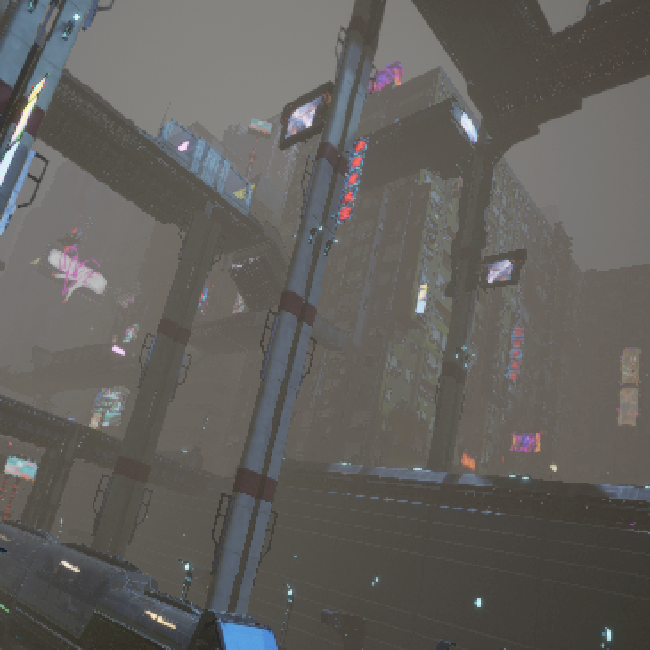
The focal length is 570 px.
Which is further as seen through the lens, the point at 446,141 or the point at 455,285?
the point at 446,141

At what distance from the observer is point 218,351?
6028 cm

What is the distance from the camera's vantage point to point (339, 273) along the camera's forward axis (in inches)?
2527

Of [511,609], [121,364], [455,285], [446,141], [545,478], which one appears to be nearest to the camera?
[511,609]

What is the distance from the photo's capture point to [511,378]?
6994cm

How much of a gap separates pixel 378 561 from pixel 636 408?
2634 inches

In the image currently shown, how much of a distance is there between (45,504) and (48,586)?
1175 centimetres

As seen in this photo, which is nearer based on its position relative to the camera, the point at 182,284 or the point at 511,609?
the point at 511,609

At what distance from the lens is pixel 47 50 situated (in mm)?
19633

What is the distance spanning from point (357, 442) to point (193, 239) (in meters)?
25.2

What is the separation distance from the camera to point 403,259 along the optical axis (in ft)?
195

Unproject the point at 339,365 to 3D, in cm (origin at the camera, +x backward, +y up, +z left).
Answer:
(-5595, -417, -99)

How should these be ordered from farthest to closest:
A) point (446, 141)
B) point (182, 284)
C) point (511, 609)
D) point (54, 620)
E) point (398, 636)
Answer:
point (446, 141) > point (182, 284) > point (398, 636) > point (511, 609) > point (54, 620)

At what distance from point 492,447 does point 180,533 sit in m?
40.3

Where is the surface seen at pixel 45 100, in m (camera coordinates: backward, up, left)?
(-19.33, 7.80, 9.82)

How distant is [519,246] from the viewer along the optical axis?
82.1 metres

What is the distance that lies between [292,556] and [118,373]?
37338 millimetres

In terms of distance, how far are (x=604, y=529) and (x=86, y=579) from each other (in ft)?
77.0

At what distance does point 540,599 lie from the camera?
92.4 feet

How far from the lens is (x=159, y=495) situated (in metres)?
48.2

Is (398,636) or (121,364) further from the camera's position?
(121,364)

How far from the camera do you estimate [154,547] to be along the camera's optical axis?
4559 cm

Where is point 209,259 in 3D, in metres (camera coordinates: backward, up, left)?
(-38.17, 4.33, 7.99)
